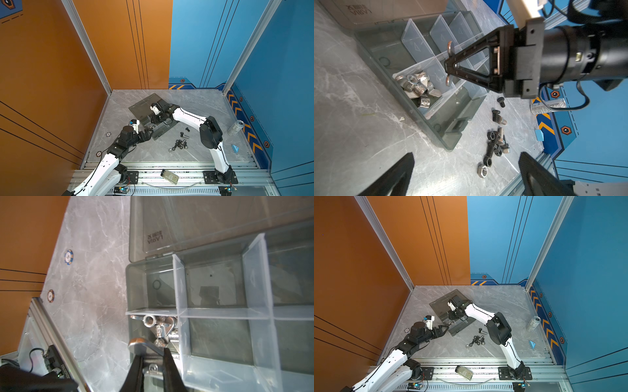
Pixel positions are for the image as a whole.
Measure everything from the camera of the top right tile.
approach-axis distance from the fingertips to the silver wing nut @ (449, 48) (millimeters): 84
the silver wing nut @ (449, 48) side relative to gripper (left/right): left
